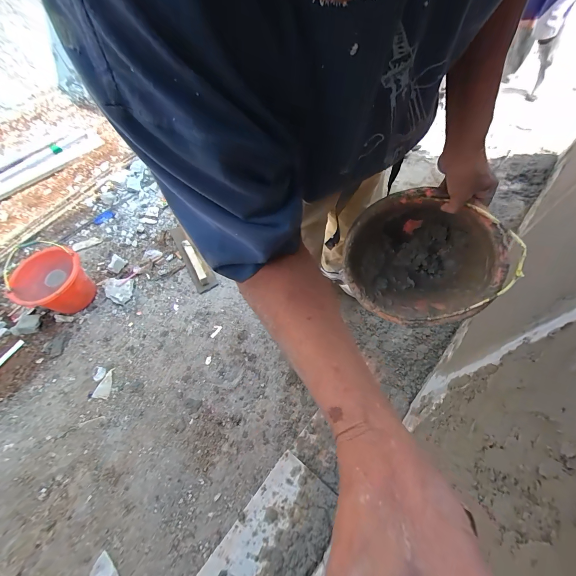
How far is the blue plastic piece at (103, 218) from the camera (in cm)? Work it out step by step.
Endpoints: (93, 223), (114, 212)
Real span ~ 13.3 cm
Span in pixels = sqrt((114 - 93)**2 + (223 - 212)**2) = 24 px
Focal length ~ 280 px
Distance = focal length * real span / span in pixels = 280 * 13.3 / 24 = 155.2 cm
